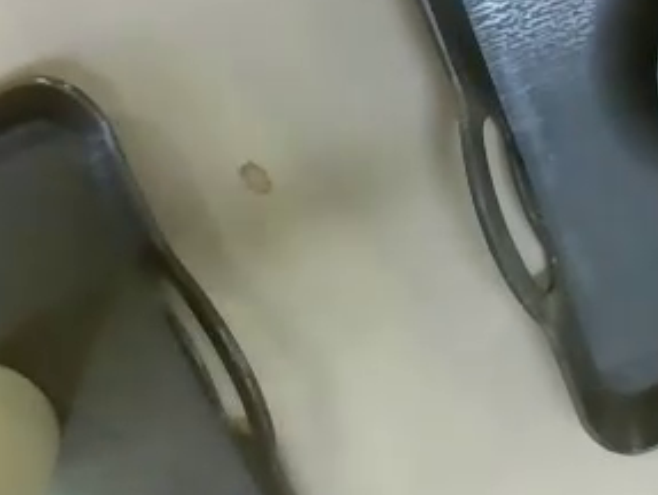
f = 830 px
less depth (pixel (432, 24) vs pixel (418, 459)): Pixel (432, 24)
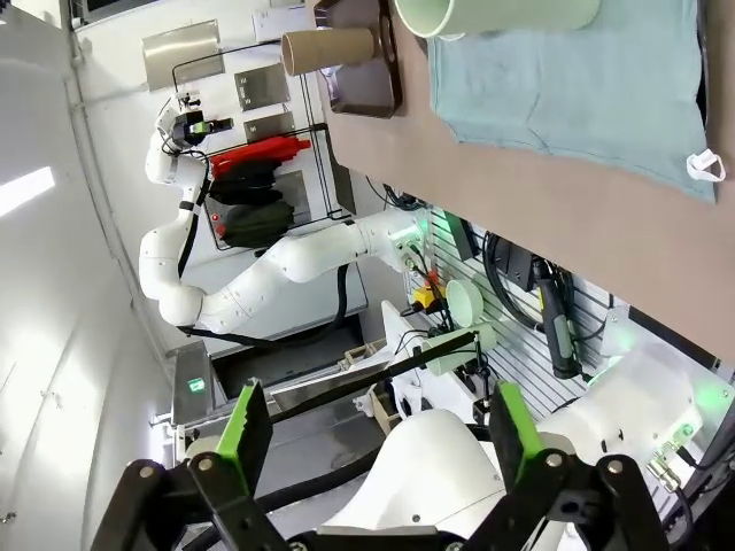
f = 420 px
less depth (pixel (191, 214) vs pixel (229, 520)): Pixel (229, 520)
